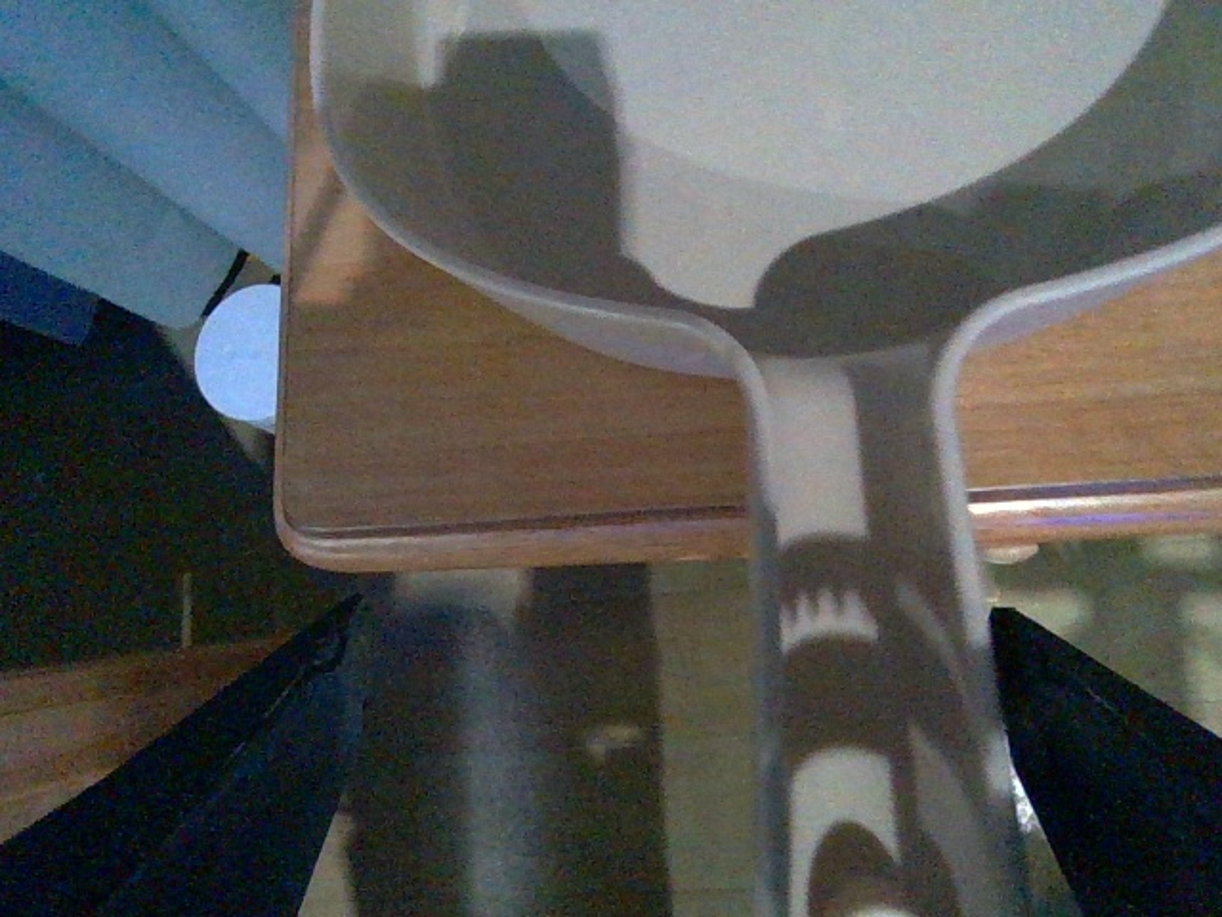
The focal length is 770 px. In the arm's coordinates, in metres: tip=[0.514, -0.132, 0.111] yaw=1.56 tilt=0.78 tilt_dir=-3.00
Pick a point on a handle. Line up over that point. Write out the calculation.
Handle: at (871, 633)
Where the gripper would land: (706, 655)
Gap right in the image ≈ 0.025 m
Gap up in the image ≈ 0.000 m
Image right, in the arm's axes = (cos(yaw), sin(yaw)) = (cos(1.56), sin(1.56)) = (0.011, 1.000)
Image up, in the arm's axes = (-sin(yaw), cos(yaw)) = (-1.000, 0.011)
Move = gap right · image right + gap up · image up = 0.025 · (0.011, 1.000) + 0.000 · (-1.000, 0.011) = (0.000, 0.025) m
Target = tip + move = (0.514, -0.132) + (0.000, 0.025) = (0.514, -0.107) m
Length of the move = √(0.000² + 0.025²) = 0.025 m
Already lined up (within 0.02 m)? 0.025 ≥ 0.02, so no
